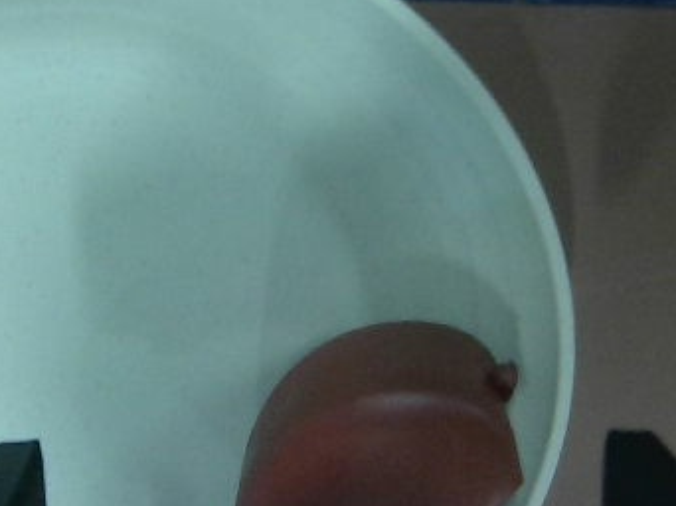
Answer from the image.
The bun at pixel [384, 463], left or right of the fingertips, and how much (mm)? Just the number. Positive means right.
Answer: +13
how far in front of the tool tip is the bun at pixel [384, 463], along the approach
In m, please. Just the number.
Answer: 0.01
